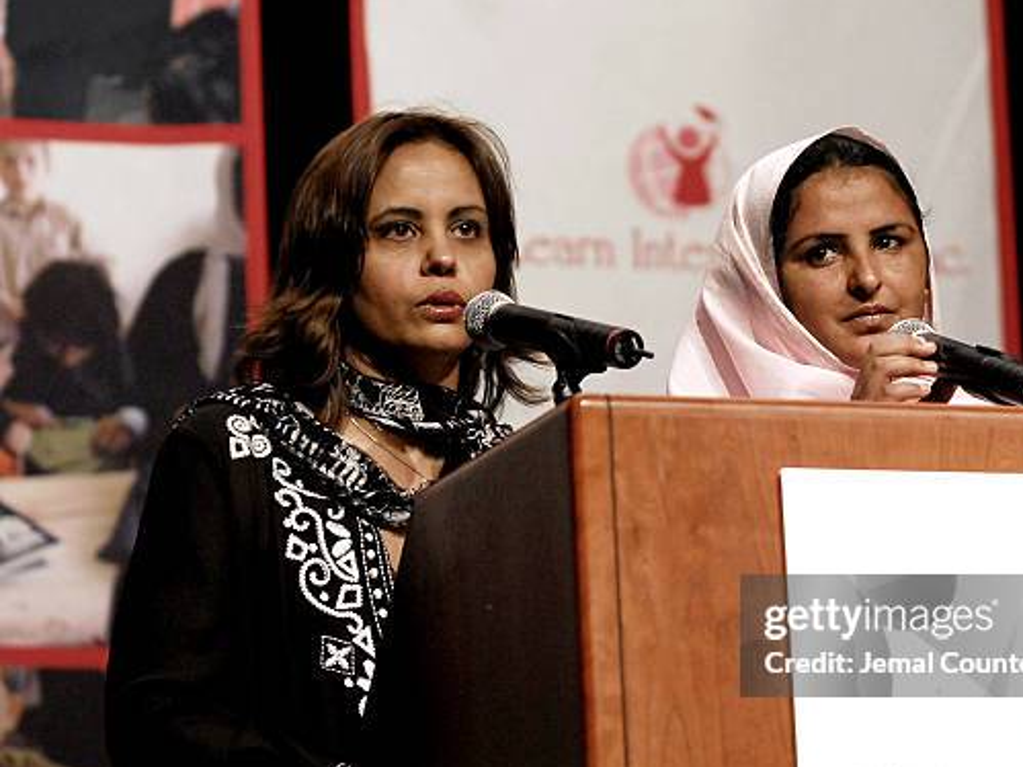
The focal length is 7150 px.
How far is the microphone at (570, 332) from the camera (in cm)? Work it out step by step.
Opposite edges: (466, 306), (650, 358)
Physical size across the line of sight ≈ 13.8 cm
Apparent size = √((650 - 466)² + (358 - 306)²) = 191 px
Depth = focal length × physical size / apparent size = 7150 × 13.8 / 191 = 516.6 cm
